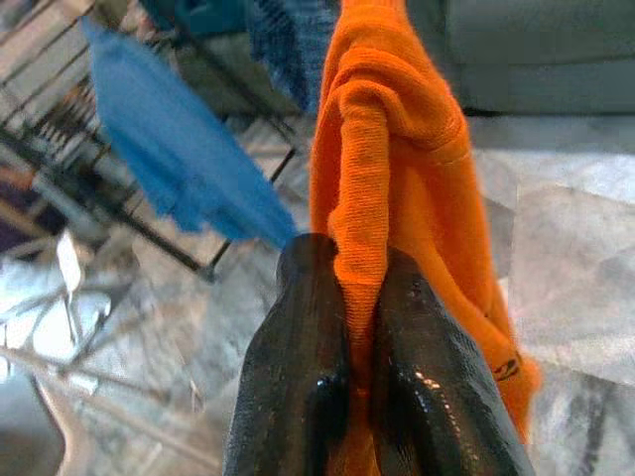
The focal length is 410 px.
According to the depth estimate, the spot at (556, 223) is 93 cm from the camera.
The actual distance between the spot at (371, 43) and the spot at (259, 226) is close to 78 cm.
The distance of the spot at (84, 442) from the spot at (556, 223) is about 104 cm.
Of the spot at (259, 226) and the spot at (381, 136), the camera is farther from the spot at (259, 226).
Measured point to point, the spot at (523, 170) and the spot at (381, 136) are 112 cm apart.
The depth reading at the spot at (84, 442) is 65 cm.
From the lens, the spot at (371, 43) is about 8 cm away.
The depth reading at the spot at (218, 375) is 106 cm.
